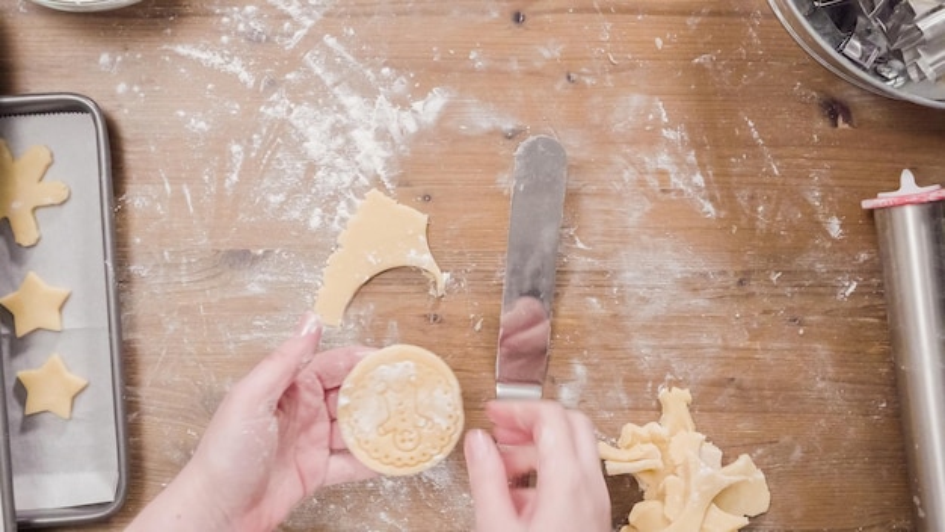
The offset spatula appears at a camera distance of 92 centimeters.
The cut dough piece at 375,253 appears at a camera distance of 92 centimeters.
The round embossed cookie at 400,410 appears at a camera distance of 88 centimeters.
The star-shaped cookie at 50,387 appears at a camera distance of 91 centimeters.
